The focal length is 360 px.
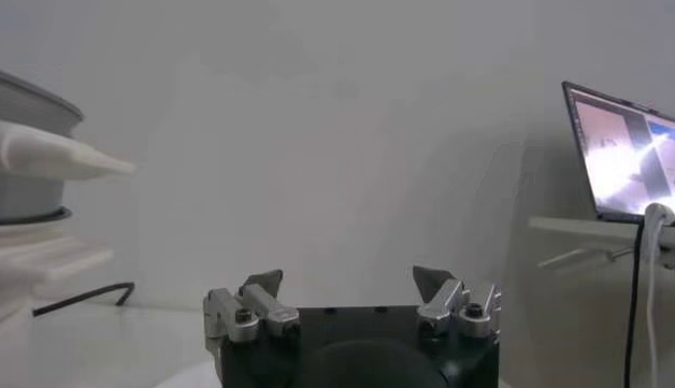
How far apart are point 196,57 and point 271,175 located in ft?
0.675

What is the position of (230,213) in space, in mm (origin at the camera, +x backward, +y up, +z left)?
(-548, -30, 164)

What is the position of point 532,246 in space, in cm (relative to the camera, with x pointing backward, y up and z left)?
(-69.4, -10.4, -38.5)

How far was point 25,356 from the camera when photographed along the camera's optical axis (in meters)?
0.254

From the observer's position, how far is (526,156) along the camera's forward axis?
0.699 metres

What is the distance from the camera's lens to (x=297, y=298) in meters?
0.571

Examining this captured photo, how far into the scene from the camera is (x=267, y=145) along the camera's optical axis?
0.561 metres

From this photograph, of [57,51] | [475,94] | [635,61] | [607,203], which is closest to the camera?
[57,51]

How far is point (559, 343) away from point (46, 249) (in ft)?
2.730

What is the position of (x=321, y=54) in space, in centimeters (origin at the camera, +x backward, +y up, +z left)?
(-58.6, 22.9, 2.6)

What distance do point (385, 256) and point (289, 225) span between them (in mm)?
174

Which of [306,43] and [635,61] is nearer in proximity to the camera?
[306,43]

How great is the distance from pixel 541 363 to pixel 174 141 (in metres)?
0.779

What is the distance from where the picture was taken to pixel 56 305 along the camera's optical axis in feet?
1.365

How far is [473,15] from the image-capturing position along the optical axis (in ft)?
2.191

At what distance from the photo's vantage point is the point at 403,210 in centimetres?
62.6

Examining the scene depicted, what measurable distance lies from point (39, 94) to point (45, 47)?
38.8 centimetres

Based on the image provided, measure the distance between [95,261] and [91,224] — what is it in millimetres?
329

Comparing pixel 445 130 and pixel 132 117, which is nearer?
pixel 132 117

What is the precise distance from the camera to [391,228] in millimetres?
619

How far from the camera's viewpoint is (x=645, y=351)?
0.373 m

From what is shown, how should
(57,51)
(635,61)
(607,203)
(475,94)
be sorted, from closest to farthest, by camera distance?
(57,51) < (607,203) < (475,94) < (635,61)

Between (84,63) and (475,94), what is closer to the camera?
(84,63)
